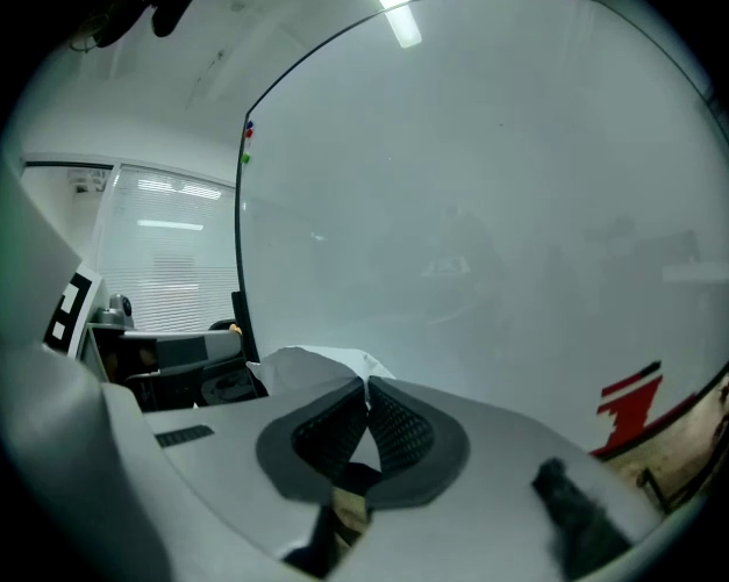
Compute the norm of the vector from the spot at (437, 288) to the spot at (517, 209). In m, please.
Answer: Around 0.095 metres.
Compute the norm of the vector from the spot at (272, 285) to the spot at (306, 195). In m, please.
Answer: Around 0.142 metres.
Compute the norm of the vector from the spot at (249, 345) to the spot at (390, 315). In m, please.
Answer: Around 0.301 metres.
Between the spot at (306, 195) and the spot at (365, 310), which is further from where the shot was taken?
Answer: The spot at (306, 195).
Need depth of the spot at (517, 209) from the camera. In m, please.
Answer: Around 0.106 metres.
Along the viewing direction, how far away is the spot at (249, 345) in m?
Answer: Around 0.305 metres.
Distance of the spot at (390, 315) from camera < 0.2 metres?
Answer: Yep.
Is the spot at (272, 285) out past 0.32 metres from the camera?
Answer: Nope.
